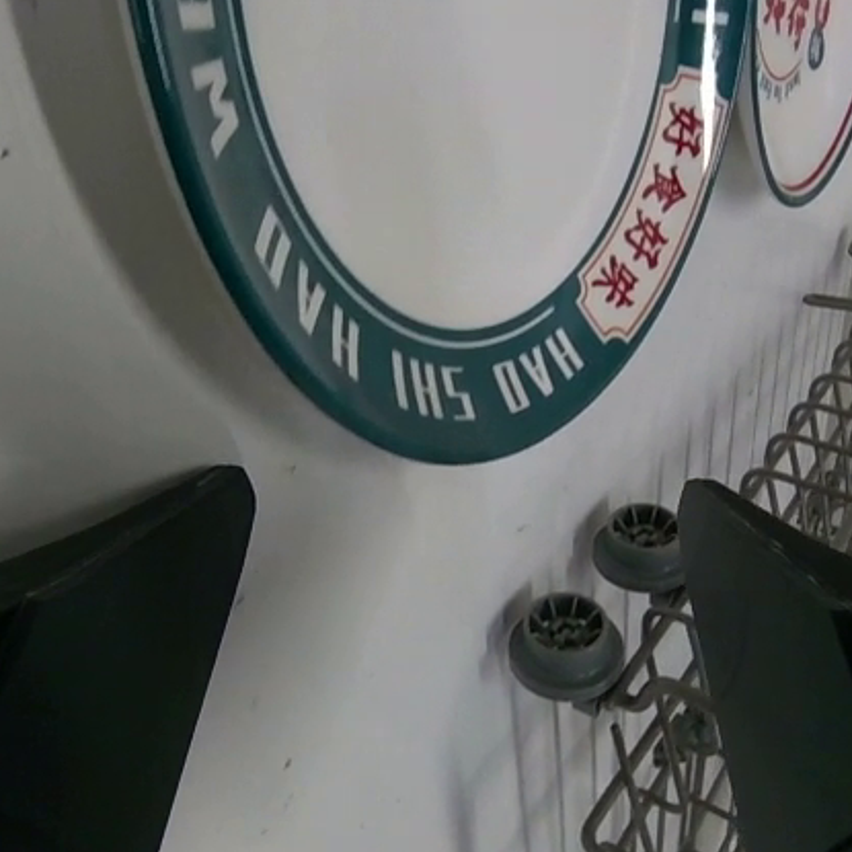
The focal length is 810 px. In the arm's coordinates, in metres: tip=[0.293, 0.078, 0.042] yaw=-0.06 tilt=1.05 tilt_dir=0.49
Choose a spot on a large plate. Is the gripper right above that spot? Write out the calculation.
Large plate: at (442, 126)
Where the gripper would land: (317, 439)
Gap right in the picture ≈ 0.042 m
Gap up in the picture ≈ 0.060 m
Picture right, in the arm's axes = (cos(yaw), sin(yaw)) = (cos(-0.06), sin(-0.06)) = (0.998, -0.060)
Picture up, in the arm's axes = (-sin(yaw), cos(yaw)) = (0.060, 0.998)
Move = gap right * picture right + gap up * picture up = 0.042 * (0.998, -0.060) + 0.060 * (0.060, 0.998) = (0.046, 0.057) m
Target = tip + move = (0.293, 0.078) + (0.046, 0.057) = (0.339, 0.135) m
Distance to move = sqrt(0.046^2 + 0.057^2) = 0.073 m
Lined up (within 0.02 m)? 0.073 >= 0.02, so no
